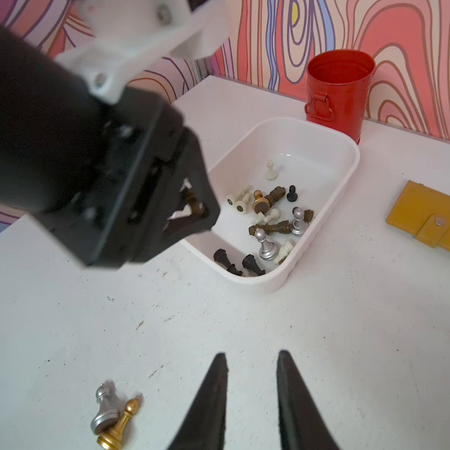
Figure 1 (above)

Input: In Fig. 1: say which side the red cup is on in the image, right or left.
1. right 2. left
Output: 1
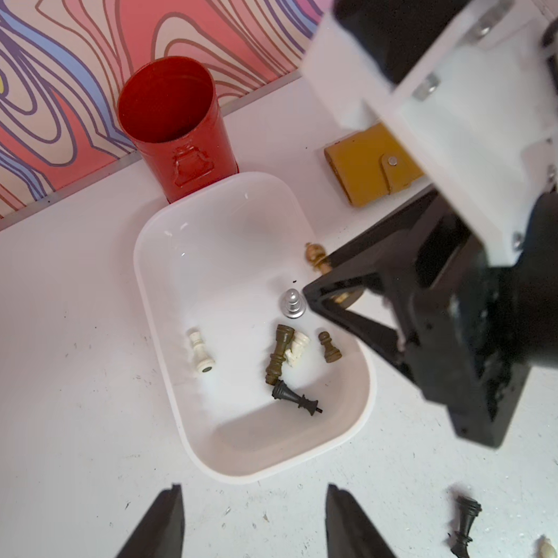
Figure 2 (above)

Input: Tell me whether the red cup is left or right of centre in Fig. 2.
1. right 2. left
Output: 2
